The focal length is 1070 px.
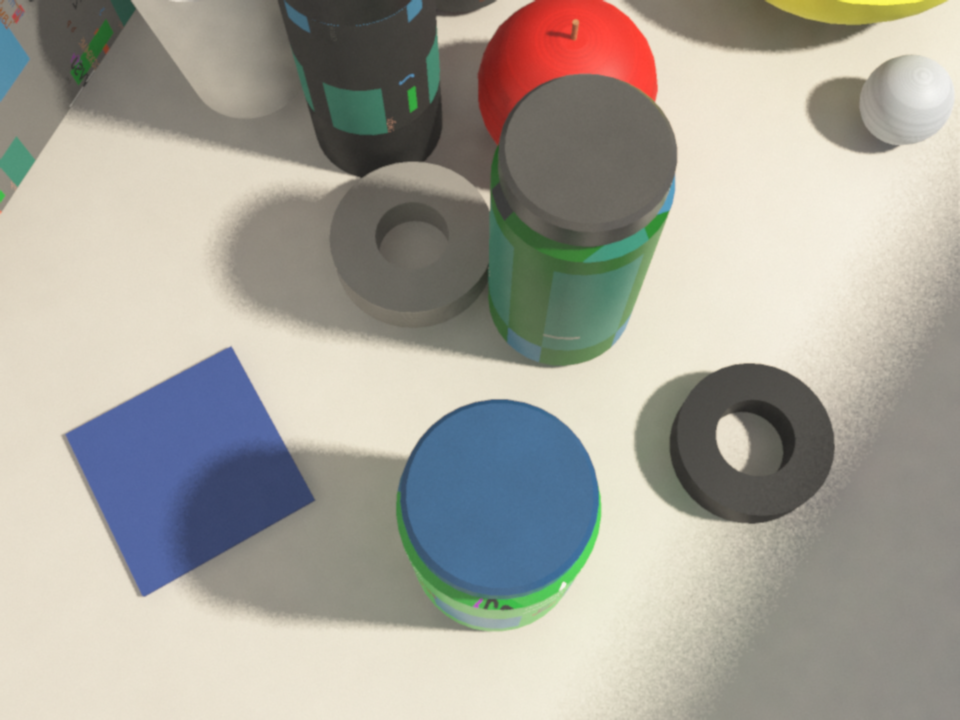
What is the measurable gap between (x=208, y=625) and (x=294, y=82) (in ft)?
0.81

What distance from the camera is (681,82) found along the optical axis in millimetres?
508

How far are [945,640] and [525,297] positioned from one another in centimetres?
21.8

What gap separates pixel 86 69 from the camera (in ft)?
1.65

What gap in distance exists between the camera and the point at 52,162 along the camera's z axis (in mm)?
495

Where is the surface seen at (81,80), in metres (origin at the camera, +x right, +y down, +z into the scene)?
(-0.187, -0.131, 0.502)

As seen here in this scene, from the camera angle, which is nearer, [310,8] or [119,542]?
[310,8]

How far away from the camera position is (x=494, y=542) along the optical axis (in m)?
0.33

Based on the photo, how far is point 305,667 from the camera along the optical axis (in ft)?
1.39

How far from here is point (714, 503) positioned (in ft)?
1.41

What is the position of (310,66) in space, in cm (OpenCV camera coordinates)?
(-6.6, -11.5, 41.8)

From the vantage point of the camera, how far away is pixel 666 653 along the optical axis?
0.42 metres

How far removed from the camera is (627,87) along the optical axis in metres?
0.35

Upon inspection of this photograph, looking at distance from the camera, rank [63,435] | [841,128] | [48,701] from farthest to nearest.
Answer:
[841,128] → [63,435] → [48,701]

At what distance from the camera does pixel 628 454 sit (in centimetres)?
45.0

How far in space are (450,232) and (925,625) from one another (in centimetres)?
25.3

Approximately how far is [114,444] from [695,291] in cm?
25.9

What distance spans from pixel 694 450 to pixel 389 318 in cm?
14.0

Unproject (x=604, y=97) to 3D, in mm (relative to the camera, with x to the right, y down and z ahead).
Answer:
(41, -86, 350)

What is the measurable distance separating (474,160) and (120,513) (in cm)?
22.0

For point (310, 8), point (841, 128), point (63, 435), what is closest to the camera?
point (310, 8)

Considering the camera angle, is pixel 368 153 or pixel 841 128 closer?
pixel 368 153
